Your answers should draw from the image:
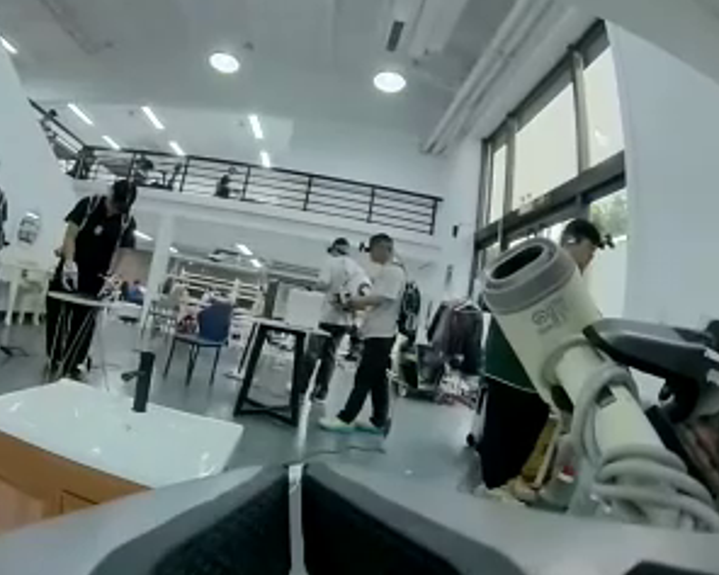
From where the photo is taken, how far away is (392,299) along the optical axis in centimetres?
285.8

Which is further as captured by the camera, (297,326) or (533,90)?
(533,90)

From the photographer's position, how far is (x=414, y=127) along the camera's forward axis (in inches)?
282.18

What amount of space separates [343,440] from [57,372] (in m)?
2.24

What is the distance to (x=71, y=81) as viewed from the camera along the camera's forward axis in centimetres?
626.4

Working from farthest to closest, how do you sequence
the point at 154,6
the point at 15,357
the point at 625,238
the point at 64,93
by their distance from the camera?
the point at 64,93, the point at 154,6, the point at 625,238, the point at 15,357

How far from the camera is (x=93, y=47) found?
553.3 cm

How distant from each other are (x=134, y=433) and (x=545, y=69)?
574.7 cm

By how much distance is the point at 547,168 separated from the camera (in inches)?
170.47

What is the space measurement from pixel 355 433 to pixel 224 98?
7.19 meters

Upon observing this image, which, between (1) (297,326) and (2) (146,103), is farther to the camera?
(2) (146,103)

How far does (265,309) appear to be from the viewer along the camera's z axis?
4244 millimetres

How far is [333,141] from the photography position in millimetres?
6923

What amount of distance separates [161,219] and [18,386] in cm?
509.3

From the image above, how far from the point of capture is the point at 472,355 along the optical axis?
4833 mm

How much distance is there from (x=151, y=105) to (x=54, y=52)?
8.521 feet

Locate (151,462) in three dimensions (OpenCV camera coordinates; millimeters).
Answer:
(-436, 386, 663)

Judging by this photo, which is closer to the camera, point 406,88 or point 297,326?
point 297,326

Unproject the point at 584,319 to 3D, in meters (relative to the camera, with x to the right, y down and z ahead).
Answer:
(0.157, 0.021, 0.245)

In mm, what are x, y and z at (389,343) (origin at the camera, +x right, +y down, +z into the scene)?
(240, 433, 2858)

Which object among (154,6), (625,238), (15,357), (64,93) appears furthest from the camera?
(64,93)

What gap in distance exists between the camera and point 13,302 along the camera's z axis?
313.1cm

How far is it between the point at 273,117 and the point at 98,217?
240.69 inches
